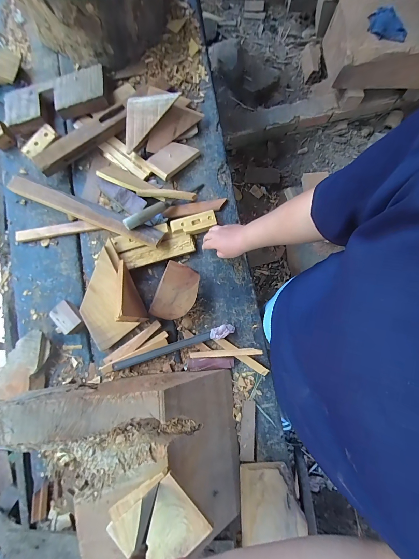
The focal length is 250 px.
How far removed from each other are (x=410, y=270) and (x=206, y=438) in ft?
1.771

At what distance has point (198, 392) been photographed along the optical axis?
1.827 feet

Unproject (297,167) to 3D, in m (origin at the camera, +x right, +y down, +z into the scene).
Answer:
(0.463, -0.595, 1.350)

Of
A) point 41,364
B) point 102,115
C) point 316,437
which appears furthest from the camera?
point 102,115

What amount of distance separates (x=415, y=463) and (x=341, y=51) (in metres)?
1.444

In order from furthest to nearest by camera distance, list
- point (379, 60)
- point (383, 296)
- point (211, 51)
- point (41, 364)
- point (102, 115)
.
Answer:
point (211, 51), point (379, 60), point (102, 115), point (41, 364), point (383, 296)

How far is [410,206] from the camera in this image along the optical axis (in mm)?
159

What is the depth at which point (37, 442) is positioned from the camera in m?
0.492

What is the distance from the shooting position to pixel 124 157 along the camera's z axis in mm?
717

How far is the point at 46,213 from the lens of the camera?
717 mm

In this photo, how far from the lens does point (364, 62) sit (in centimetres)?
105.1

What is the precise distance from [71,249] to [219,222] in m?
0.418

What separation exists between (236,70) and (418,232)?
1619mm

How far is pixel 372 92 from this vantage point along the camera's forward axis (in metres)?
1.175

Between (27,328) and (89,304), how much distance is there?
0.208 metres

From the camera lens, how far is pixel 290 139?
1351mm

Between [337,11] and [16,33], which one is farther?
[337,11]

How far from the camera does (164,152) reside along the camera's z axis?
702 millimetres

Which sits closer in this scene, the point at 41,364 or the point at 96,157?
the point at 41,364

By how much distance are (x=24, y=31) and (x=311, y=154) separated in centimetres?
125.3

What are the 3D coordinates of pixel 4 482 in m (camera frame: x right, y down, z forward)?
(-0.907, 0.898, 1.129)

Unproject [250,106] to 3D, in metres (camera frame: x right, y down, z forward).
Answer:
(0.223, -0.945, 1.396)

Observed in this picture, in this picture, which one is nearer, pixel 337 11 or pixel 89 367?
pixel 89 367
